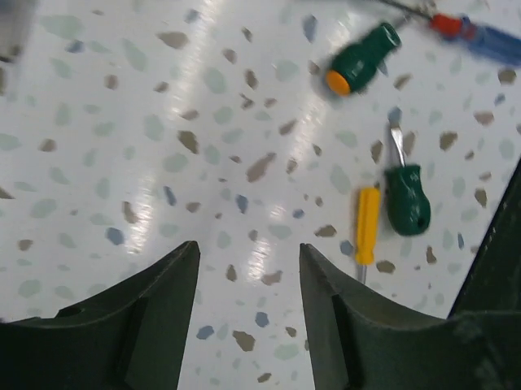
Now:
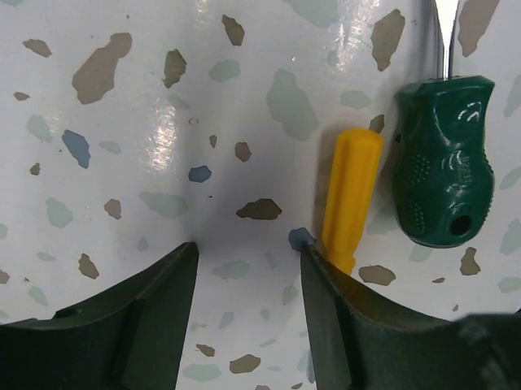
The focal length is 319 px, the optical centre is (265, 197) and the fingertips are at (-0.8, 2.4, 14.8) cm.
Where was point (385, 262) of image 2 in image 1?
[388, 258]
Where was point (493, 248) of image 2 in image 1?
[439, 245]
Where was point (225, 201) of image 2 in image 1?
[309, 226]
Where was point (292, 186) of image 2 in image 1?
[341, 217]
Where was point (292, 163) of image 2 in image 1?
[341, 206]
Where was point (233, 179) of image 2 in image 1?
[313, 215]
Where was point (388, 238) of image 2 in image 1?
[388, 243]
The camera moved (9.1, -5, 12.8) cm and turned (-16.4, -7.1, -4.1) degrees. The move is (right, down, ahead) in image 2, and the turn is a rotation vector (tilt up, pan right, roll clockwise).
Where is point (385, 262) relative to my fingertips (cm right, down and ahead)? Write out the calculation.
Match in image 1: (388, 258)
Lens distortion: small
Without the rotation = (388, 258) rotated by (16.4, 7.1, 4.1) degrees = (432, 177)
Parallax in y = 177 - 262 = -85 px
Pixels from centre = 177 - 197 = -20 px
Depth = (focal length × move down - pixels from centre × move ahead) / parallax = (319 × (-5) - (-20) × 12.8) / (-85) = (-1595 - (-256)) / (-85) = -1339 / (-85) = 15.8 cm
Right of the camera = (x - centre x) × depth / focal length = (385 - 265) × 15.8 / 319 = 5.9 cm
Down from the camera = (y - centre y) × depth / focal length = (262 - 197) × 15.8 / 319 = 3.2 cm
Offset = (right, down, depth) - fingertips = (5.9, 3.2, 15.8) - (-0.8, 2.4, 14.8) = (6.7, 0.8, 1.0) cm
Between the fingers? no
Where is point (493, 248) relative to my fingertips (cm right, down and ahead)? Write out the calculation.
Match in image 1: (439, 245)
Lens distortion: small
Without the rotation = (439, 245) rotated by (16.4, 7.1, 4.1) degrees = (492, 168)
Parallax in y = 168 - 248 = -80 px
Pixels from centre = 168 - 197 = -29 px
Depth = (focal length × move down - pixels from centre × move ahead) / parallax = (319 × (-5) - (-29) × 12.8) / (-80) = (-1595 - (-371.2)) / (-80) = -1223.8 / (-80) = 15.3 cm
Right of the camera ≈ 11.1 cm
Down from the camera ≈ 2.5 cm
Offset = (right, down, depth) - fingertips = (11.1, 2.5, 15.3) - (-0.8, 2.4, 14.8) = (11.9, 0.1, 0.5) cm
Between the fingers? no
